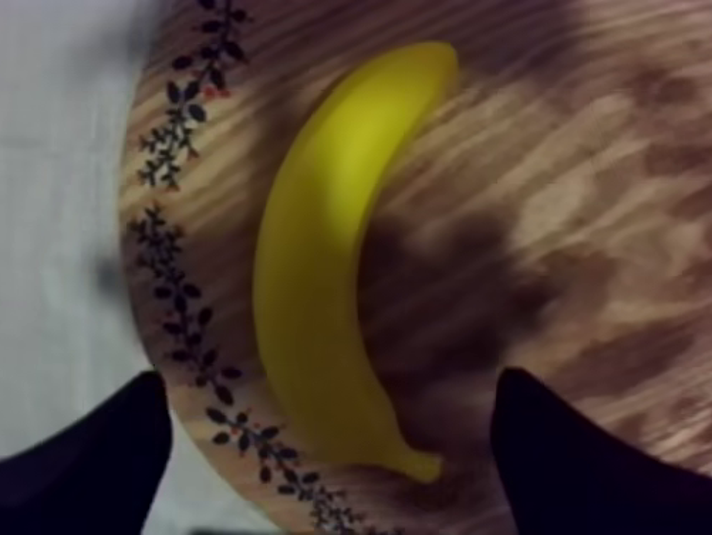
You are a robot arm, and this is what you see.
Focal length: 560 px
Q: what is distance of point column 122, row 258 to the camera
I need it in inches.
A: Roughly 7.4 in.
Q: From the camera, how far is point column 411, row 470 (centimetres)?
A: It's about 18.7 cm away.
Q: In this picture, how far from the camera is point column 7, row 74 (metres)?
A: Somewhere near 0.187 m.
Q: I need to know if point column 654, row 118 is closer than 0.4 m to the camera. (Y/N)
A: Y.
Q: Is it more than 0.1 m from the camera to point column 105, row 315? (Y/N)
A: Y.
